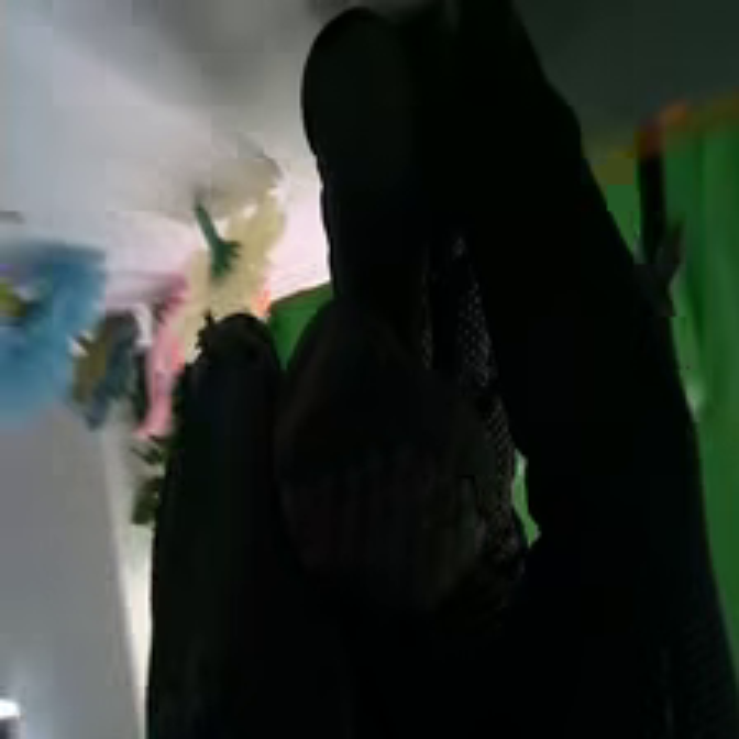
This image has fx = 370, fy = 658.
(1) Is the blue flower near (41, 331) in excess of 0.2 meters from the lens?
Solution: Nope
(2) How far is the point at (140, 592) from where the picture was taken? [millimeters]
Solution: Roughly 2789 millimeters
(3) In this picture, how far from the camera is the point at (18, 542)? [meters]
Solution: Roughly 2.758 meters
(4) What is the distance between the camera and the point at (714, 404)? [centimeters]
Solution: Roughly 115.2 centimeters
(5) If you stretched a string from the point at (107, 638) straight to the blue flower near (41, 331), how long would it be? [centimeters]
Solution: Roughly 339.5 centimeters
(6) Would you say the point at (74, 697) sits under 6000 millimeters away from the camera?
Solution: Yep
